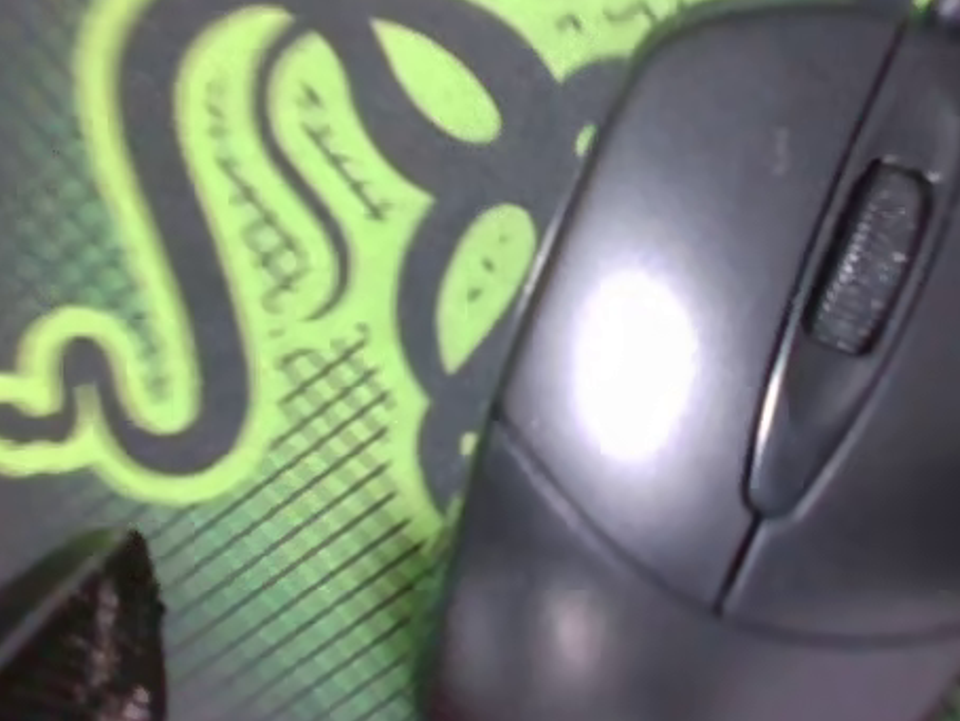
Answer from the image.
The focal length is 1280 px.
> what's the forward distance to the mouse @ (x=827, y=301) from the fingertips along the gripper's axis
1.3 centimetres.
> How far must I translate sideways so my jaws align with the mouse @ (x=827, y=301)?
Right: 1.9 centimetres.
